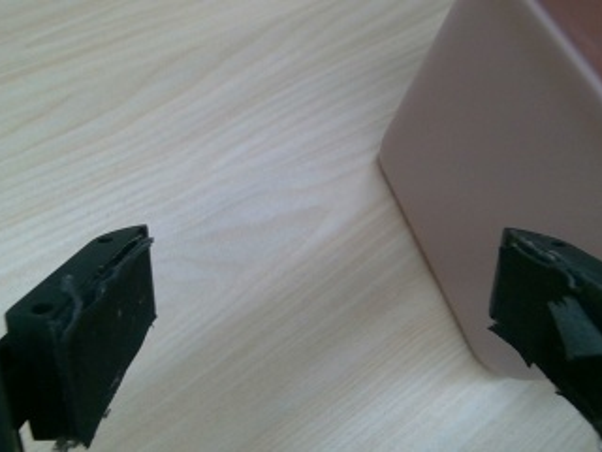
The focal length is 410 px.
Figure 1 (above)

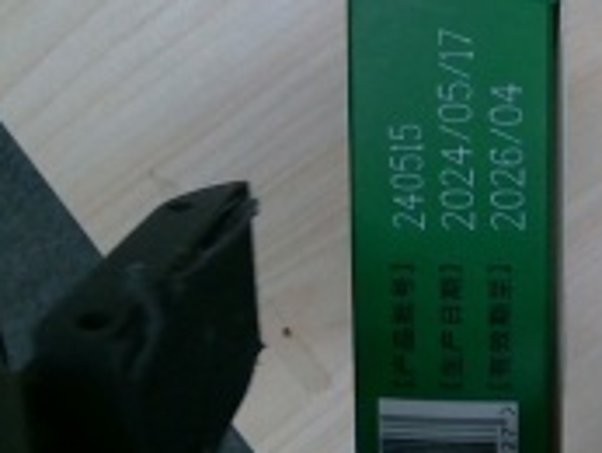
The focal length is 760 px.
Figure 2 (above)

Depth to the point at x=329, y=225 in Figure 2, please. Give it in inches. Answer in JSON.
{"value_in": 10}
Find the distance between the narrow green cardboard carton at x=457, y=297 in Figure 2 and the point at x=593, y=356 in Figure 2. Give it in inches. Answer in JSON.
{"value_in": 6}
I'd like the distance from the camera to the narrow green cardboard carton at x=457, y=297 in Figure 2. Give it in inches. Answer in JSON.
{"value_in": 4}
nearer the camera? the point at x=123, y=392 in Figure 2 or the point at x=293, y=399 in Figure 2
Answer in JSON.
{"value": "point at x=123, y=392 in Figure 2"}
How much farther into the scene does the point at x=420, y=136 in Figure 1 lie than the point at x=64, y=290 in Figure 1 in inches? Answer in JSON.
{"value_in": 5}
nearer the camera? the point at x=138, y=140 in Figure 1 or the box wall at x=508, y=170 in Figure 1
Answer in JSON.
{"value": "box wall at x=508, y=170 in Figure 1"}
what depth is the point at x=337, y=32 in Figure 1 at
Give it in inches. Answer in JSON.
{"value_in": 11}
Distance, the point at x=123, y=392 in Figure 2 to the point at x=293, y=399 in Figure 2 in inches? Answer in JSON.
{"value_in": 8}
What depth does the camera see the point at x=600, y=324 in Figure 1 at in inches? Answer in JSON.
{"value_in": 3}
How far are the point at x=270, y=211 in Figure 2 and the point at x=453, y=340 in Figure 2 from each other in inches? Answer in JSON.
{"value_in": 6}
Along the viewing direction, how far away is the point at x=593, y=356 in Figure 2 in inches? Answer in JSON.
{"value_in": 9}
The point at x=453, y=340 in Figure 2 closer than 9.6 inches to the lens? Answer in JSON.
{"value": true}
